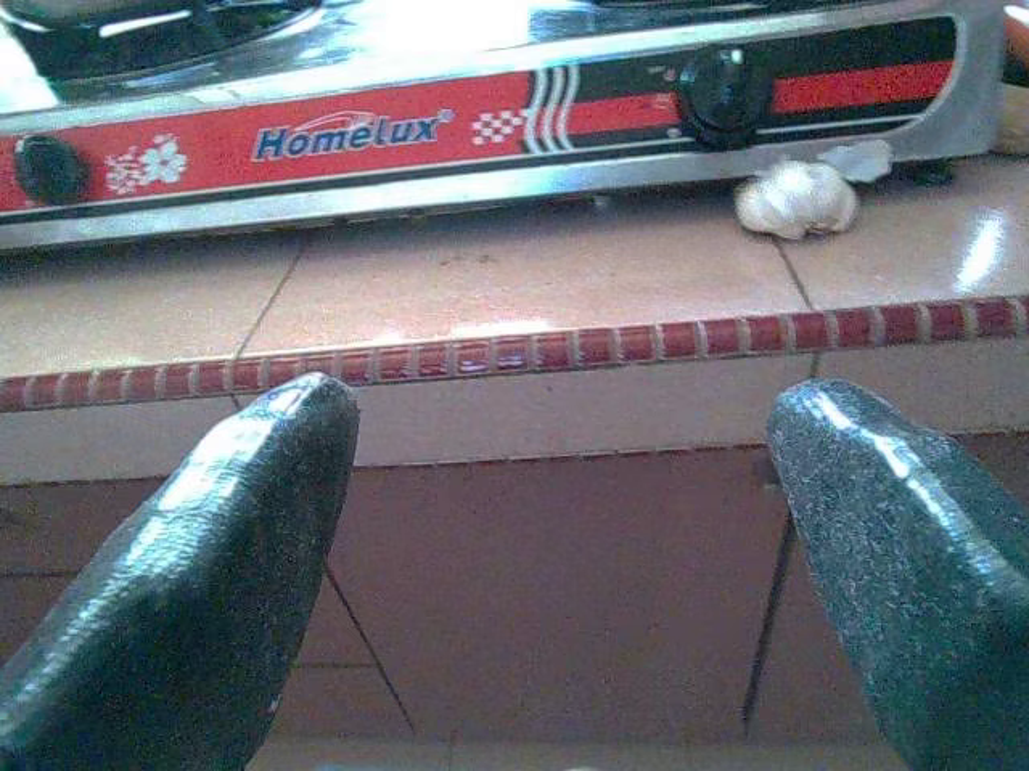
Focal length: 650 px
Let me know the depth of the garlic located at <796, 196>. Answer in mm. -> Around 316 mm
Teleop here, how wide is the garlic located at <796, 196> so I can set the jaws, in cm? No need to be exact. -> Around 4 cm
